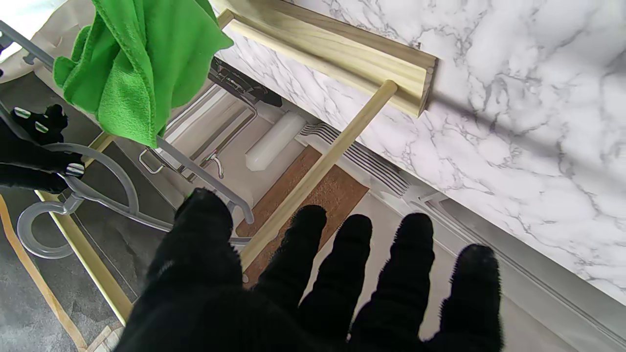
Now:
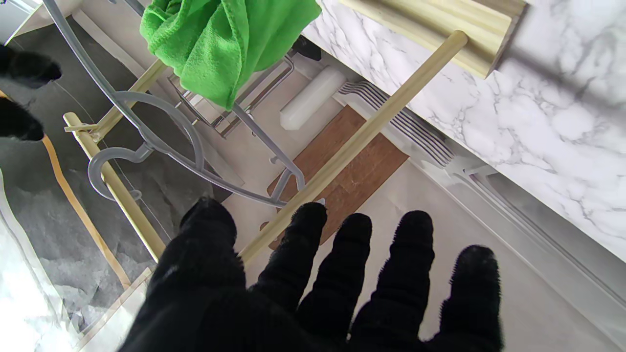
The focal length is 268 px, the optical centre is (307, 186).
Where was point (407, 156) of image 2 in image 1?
[367, 188]
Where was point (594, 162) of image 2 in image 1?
[518, 182]
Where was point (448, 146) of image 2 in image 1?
[402, 177]
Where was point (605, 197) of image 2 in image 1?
[535, 212]
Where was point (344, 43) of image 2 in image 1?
[300, 91]
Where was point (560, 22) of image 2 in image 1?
[464, 71]
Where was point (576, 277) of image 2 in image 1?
[533, 290]
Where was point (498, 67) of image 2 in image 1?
[427, 108]
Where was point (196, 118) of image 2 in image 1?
[162, 165]
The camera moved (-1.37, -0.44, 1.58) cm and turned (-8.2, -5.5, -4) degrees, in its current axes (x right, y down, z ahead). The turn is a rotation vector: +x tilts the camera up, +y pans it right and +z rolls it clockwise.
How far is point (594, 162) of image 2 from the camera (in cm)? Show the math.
Match in image 1: (518, 182)
Lens distortion: too large to triangulate
Depth by eye ≈ 25.4 cm
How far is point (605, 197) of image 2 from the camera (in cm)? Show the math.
Match in image 1: (535, 212)
Lens distortion: too large to triangulate
Depth by eye ≈ 28.2 cm
